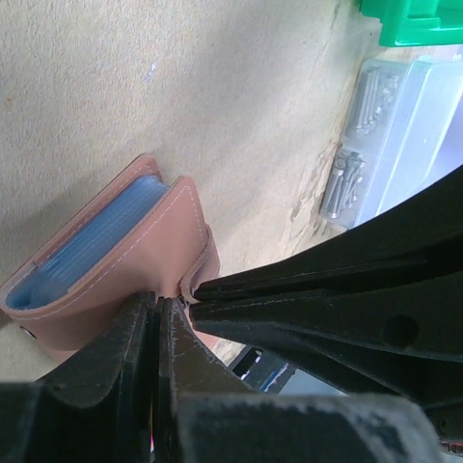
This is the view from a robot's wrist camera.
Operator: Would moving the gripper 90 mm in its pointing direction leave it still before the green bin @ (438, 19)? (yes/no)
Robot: Yes.
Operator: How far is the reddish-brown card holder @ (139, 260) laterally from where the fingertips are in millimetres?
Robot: From here, 5 mm left.
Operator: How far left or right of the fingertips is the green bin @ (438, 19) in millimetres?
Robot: 152 mm right or so.
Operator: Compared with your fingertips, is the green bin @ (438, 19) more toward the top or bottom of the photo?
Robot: The green bin @ (438, 19) is nearer the top of the photo than the fingertips.
